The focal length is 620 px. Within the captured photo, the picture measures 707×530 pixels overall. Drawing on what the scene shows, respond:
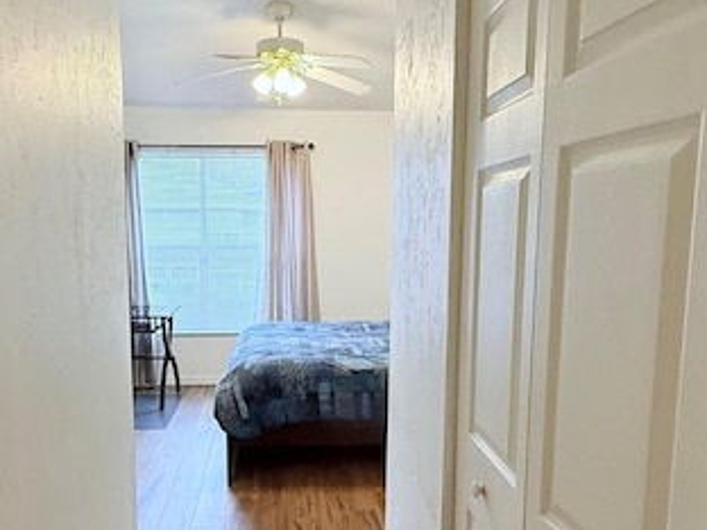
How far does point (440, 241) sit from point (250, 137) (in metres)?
4.18

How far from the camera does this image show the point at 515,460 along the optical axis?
1.20m

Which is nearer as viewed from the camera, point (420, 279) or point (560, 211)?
point (560, 211)

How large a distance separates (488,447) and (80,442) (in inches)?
40.2

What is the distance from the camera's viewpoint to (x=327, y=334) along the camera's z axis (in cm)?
440

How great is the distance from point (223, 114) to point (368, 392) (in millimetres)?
3132

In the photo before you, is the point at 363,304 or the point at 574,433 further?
the point at 363,304

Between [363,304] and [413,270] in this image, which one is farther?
[363,304]

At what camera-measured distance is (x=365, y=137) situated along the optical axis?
5676 mm

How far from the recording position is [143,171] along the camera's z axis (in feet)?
17.9

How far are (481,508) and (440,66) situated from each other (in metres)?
1.09

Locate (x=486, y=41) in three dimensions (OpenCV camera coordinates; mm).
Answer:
(285, -487, 1428)

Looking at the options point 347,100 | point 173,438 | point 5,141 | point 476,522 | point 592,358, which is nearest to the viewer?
point 592,358

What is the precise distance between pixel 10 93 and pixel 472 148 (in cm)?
99

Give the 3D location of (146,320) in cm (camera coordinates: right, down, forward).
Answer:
(-179, 49, 517)

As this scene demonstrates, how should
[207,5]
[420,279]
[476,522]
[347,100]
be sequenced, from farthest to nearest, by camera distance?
[347,100]
[207,5]
[420,279]
[476,522]

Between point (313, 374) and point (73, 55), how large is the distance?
7.35 ft

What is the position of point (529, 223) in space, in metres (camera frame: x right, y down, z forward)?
(0.32, -0.07, 1.17)

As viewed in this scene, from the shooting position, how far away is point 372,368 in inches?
138

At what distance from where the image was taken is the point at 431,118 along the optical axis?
5.76 ft

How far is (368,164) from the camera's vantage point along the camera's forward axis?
5705 millimetres

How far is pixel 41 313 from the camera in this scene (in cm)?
130

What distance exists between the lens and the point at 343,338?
4235mm
